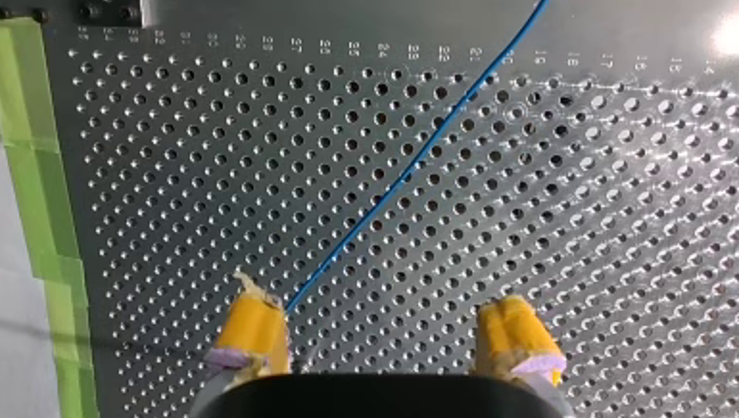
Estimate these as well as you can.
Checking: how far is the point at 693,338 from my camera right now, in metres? 0.409 m.
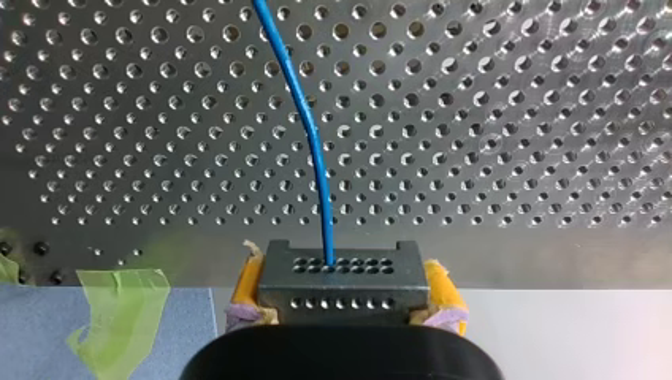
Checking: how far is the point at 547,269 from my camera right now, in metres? 0.358 m.
